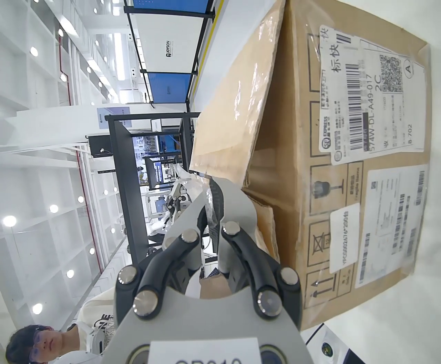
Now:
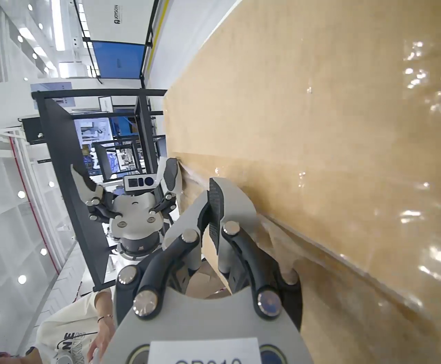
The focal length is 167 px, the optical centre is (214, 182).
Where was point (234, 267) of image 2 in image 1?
on the gripper
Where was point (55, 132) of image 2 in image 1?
[119, 147]
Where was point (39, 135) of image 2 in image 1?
[101, 150]
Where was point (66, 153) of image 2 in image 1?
[125, 162]
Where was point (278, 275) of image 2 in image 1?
on the gripper
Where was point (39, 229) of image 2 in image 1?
[91, 230]
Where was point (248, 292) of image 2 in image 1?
on the gripper
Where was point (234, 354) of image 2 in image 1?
on the gripper
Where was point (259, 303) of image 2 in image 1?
on the gripper
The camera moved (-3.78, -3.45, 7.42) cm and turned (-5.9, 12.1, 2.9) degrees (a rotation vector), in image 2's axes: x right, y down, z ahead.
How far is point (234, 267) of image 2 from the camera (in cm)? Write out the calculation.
Same point in image 1: it moves with the camera, so can't triangulate
Depth ~ 8.5 cm
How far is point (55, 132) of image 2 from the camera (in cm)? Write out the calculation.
Same point in image 1: (119, 147)
Lens distortion: too large to triangulate
Depth ~ 54.7 cm
